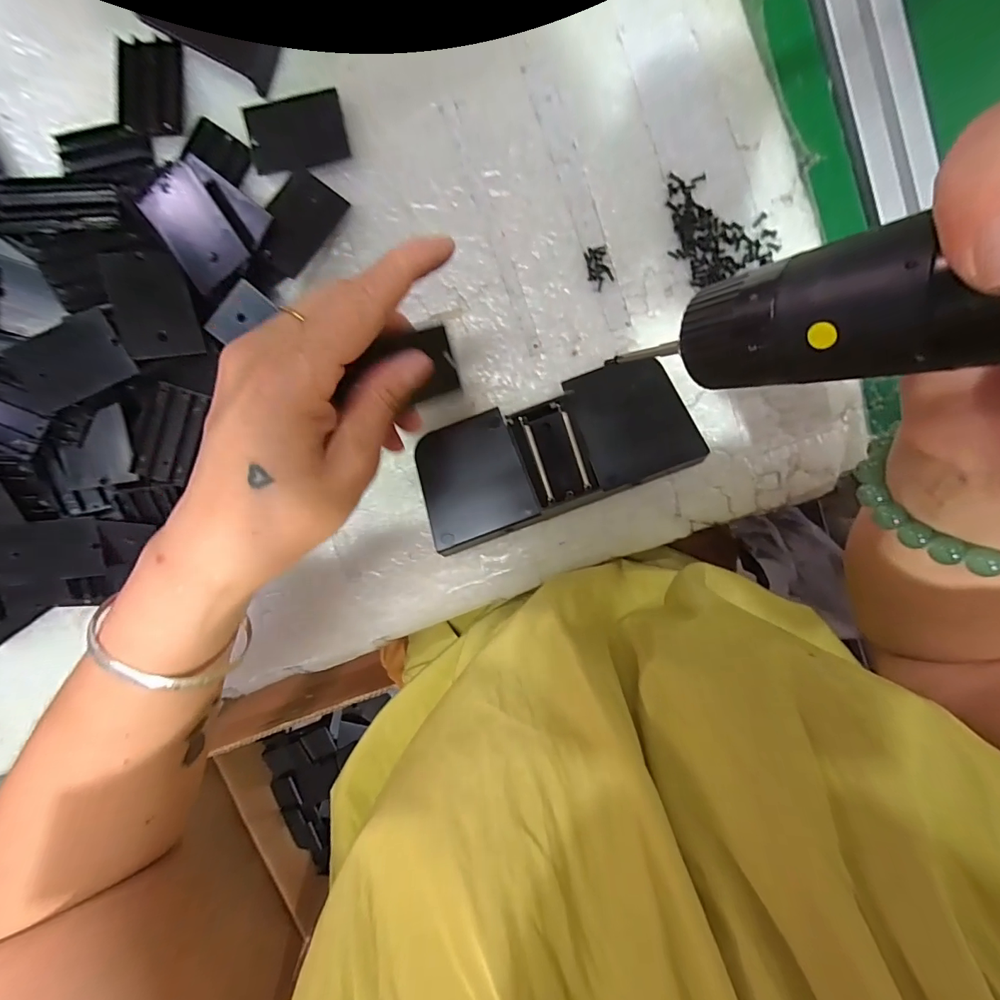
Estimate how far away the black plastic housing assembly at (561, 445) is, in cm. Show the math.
Opposite edges: (423, 498), (683, 402)
Physical span: about 16.3 cm
Apparent span = sqrt((683 - 423)^2 + (498 - 402)^2) = 277 px
Focal length: about 450 px
Depth = focal length * physical span / apparent span = 450 * 16.3 / 277 = 26.5 cm
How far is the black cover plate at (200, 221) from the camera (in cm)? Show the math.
Opposite edges: (158, 177), (230, 277)
Physical span: about 6.6 cm
Apparent span = sqrt((230 - 158)^2 + (277 - 177)^2) = 123 px
Depth = focal length * physical span / apparent span = 450 * 6.6 / 123 = 24.1 cm
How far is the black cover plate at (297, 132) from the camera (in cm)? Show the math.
Opposite edges: (250, 145), (345, 123)
Physical span: about 5.5 cm
Apparent span = sqrt((345 - 250)^2 + (145 - 123)^2) = 98 px
Depth = focal length * physical span / apparent span = 450 * 5.5 / 98 = 25.3 cm
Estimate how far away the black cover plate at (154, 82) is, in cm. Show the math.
Opposite edges: (154, 39), (154, 137)
Physical span: about 5.5 cm
Apparent span = 137 - 39 = 98 px
Depth = focal length * physical span / apparent span = 450 * 5.5 / 98 = 25.3 cm
